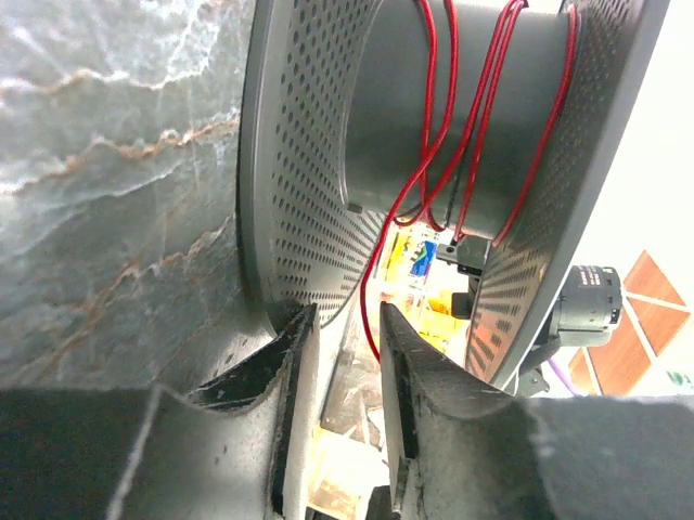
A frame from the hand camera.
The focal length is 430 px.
Input: Depth reading at the spot at column 22, row 46?
(A) 6.9 cm
(B) 3.9 cm
(C) 2.2 cm
Output: (B) 3.9 cm
Input: From the camera's point of view, which is nearer: the spot at column 42, row 491 or the spot at column 527, row 121?
(A) the spot at column 42, row 491
(B) the spot at column 527, row 121
Output: (A) the spot at column 42, row 491
Input: Length of the straight line joining the spot at column 18, row 346 and the spot at column 362, row 80?
(A) 11.9 cm
(B) 3.1 cm
(C) 23.4 cm
(D) 6.0 cm
Output: (A) 11.9 cm
